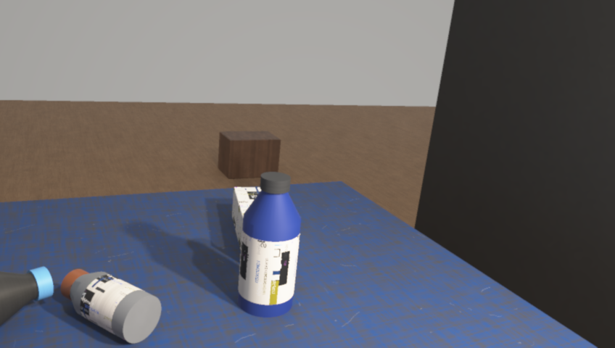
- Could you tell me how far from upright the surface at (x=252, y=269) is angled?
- 0°.
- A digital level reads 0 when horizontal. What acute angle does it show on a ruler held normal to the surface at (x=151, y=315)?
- 0°.
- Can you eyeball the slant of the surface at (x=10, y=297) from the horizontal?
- 73°.
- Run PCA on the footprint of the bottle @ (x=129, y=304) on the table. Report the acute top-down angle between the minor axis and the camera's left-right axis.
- 61°.
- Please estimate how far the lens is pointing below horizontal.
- 17°.
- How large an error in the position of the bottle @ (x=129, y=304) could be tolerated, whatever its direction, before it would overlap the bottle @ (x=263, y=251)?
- 85 mm.
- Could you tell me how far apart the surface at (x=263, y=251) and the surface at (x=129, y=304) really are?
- 131 mm.
